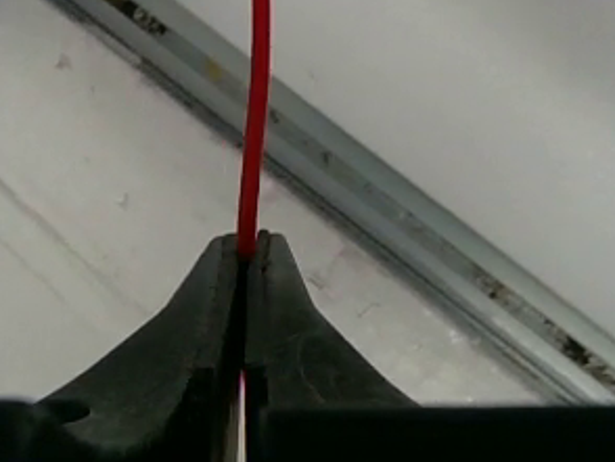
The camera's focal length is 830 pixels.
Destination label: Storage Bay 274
So how far away from us is the metal rail seen at (444,256) in this picture? Give it in m. -> Maybe 0.321 metres.
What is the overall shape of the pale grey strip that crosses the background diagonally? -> Long and straight
How much is the distance from pixel (534,208) to the metal rail seen at (444,256)? Give it in m. -> Best guess: 0.039 metres.
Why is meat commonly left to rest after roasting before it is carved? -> Resting helps the meat retain its juices when it is carved.
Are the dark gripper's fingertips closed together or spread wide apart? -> The fingertips are closed together.
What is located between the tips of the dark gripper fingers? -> A thin red cord
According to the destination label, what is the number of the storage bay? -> The storage bay number is 274.
